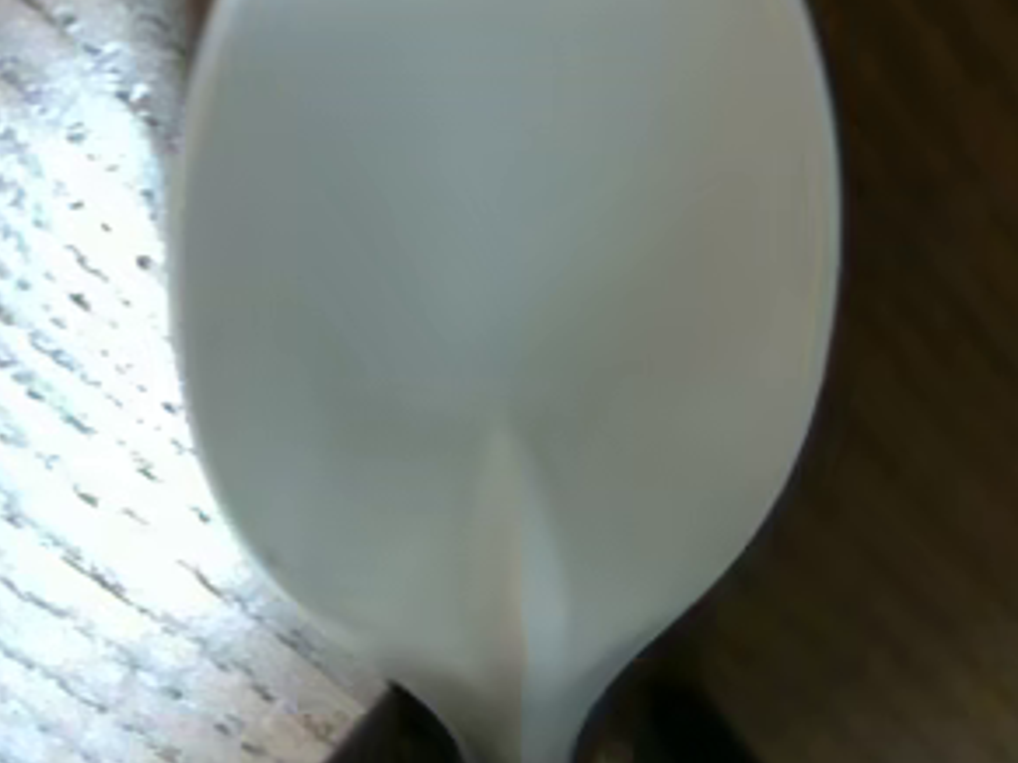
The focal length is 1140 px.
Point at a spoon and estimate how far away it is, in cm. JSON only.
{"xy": [509, 218], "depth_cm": 7.0}
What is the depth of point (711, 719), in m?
0.082
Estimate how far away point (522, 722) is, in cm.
8.6
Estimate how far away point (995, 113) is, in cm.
7.1
